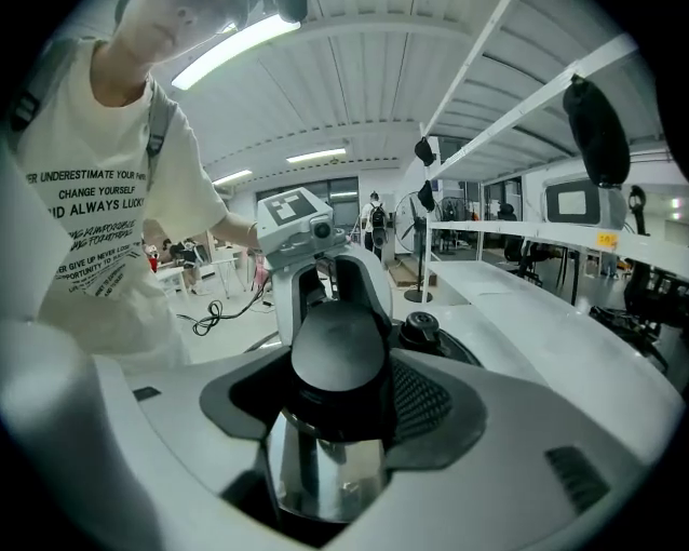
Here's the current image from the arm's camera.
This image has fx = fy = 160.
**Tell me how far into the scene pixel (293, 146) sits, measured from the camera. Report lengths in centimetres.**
273.8 centimetres

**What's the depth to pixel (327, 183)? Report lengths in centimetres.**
452.8 centimetres

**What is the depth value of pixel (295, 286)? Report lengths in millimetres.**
153 millimetres

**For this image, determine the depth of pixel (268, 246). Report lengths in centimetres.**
17.3 centimetres

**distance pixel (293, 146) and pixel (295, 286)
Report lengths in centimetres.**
384.4 centimetres

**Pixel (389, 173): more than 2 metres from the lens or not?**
yes

